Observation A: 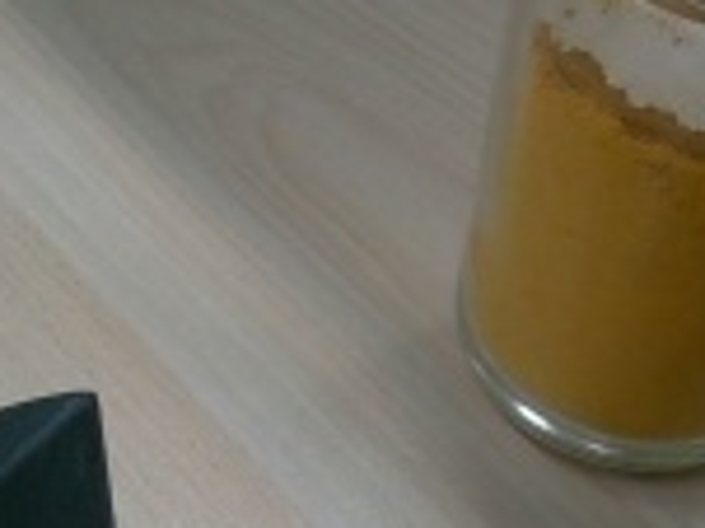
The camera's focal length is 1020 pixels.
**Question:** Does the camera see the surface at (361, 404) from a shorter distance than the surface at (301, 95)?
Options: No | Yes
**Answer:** Yes

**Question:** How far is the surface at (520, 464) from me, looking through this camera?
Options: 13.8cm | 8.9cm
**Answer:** 13.8cm

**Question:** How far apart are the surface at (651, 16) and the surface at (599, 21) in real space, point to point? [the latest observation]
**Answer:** 0.6cm.

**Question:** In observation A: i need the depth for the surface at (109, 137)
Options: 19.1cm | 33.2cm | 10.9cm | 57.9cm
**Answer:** 19.1cm

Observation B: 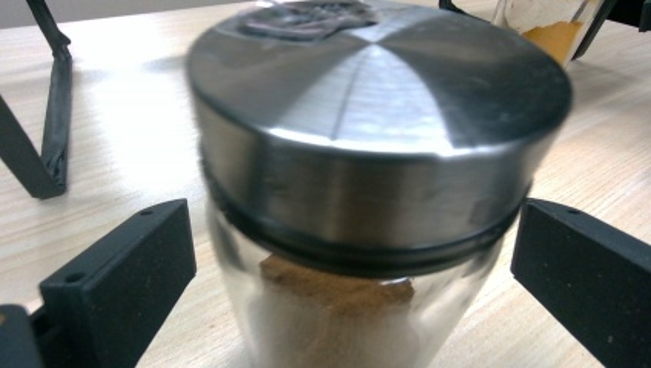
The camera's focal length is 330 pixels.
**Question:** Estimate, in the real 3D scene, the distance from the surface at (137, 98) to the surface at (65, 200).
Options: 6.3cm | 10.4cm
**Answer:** 10.4cm

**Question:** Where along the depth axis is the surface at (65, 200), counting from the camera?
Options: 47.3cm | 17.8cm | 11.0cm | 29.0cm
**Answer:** 17.8cm

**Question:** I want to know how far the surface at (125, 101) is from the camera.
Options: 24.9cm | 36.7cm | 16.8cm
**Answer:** 24.9cm

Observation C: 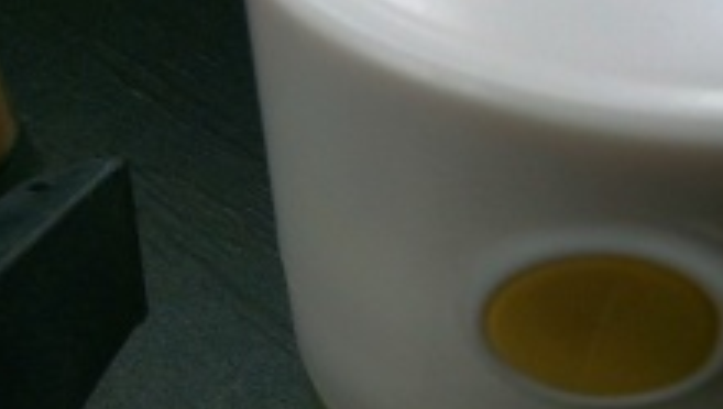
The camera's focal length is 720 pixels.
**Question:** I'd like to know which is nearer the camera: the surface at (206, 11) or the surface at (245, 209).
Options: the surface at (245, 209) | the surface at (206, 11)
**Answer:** the surface at (245, 209)

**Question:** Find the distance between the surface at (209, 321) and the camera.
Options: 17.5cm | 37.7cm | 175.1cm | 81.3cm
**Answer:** 37.7cm

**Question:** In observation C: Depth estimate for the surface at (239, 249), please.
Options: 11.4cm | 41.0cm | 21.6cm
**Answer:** 41.0cm

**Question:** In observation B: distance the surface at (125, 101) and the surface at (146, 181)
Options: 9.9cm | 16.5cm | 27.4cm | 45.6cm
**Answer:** 9.9cm

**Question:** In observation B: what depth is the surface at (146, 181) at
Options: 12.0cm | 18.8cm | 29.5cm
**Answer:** 18.8cm

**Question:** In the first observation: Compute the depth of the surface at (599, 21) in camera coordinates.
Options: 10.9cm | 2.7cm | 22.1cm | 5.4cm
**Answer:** 10.9cm

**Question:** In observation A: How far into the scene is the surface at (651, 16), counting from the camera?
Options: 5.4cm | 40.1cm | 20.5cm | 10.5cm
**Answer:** 10.5cm

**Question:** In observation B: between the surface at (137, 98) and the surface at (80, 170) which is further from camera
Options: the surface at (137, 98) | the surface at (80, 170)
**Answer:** the surface at (137, 98)

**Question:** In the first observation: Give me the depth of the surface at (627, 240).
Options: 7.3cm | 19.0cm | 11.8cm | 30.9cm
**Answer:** 11.8cm

